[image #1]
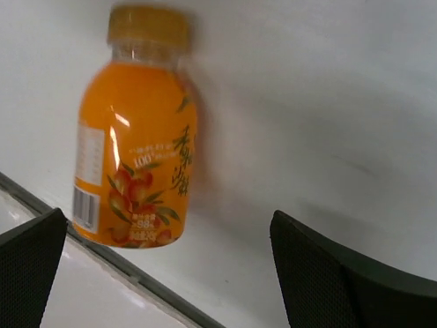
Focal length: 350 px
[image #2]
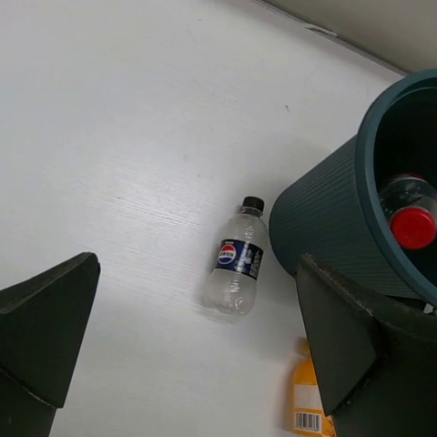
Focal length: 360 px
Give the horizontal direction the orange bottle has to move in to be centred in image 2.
left

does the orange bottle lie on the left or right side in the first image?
left

